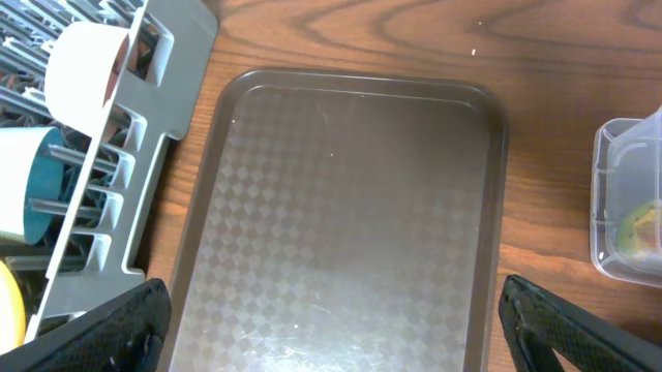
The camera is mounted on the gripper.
Query: How long is a straight line from the fingertips to the black tray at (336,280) (centimetres)? No need to be exact.
Result: 23cm
